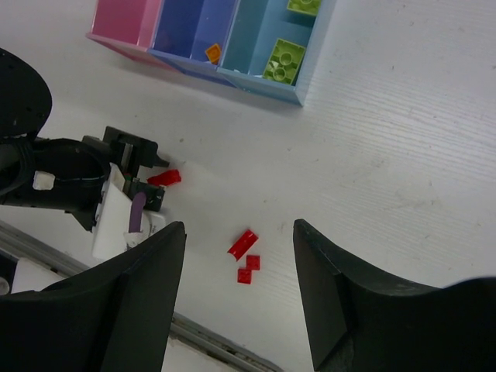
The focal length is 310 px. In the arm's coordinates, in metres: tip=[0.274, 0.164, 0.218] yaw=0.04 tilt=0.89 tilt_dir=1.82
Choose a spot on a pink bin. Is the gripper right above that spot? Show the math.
Pink bin: at (125, 25)
Where the gripper would land: (292, 203)
Offset right in the image: about -0.182 m
Offset up in the image: about 0.207 m
Image right, in the arm's axes = (cos(yaw), sin(yaw)) = (cos(0.04), sin(0.04)) = (0.999, 0.040)
Image up, in the arm's axes = (-sin(yaw), cos(yaw)) = (-0.040, 0.999)
Move = offset right * image right + offset up * image up = -0.182 * (0.999, 0.040) + 0.207 * (-0.040, 0.999) = (-0.190, 0.200) m
Goal = tip + move = (0.274, 0.164) + (-0.190, 0.200) = (0.084, 0.364) m
Length of the move = sqrt((-0.190)^2 + 0.200^2) = 0.276 m
Lined up (within 0.02 m)? 0.276 >= 0.02, so no
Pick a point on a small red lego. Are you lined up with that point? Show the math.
Small red lego: at (249, 238)
Where the gripper would land: (292, 203)
Offset right in the image: about -0.049 m
Offset up in the image: about -0.038 m
Image right, in the arm's axes = (cos(yaw), sin(yaw)) = (cos(0.04), sin(0.04)) = (0.999, 0.040)
Image up, in the arm's axes = (-sin(yaw), cos(yaw)) = (-0.040, 0.999)
Move = offset right * image right + offset up * image up = -0.049 * (0.999, 0.040) + (-0.038) * (-0.040, 0.999) = (-0.047, -0.040) m
Goal = tip + move = (0.274, 0.164) + (-0.047, -0.040) = (0.227, 0.124) m
Length of the move = sqrt((-0.047)^2 + (-0.040)^2) = 0.062 m
Lined up (within 0.02 m)? 0.062 >= 0.02, so no
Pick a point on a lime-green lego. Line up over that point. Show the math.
Lime-green lego: at (284, 62)
Where the gripper would land: (292, 203)
Offset right in the image: about -0.001 m
Offset up in the image: about 0.146 m
Image right, in the arm's axes = (cos(yaw), sin(yaw)) = (cos(0.04), sin(0.04)) = (0.999, 0.040)
Image up, in the arm's axes = (-sin(yaw), cos(yaw)) = (-0.040, 0.999)
Move = offset right * image right + offset up * image up = -0.001 * (0.999, 0.040) + 0.146 * (-0.040, 0.999) = (-0.007, 0.146) m
Goal = tip + move = (0.274, 0.164) + (-0.007, 0.146) = (0.267, 0.310) m
Length of the move = sqrt((-0.007)^2 + 0.146^2) = 0.146 m
Lined up before the move (within 0.02 m)? 0.146 >= 0.02, so no
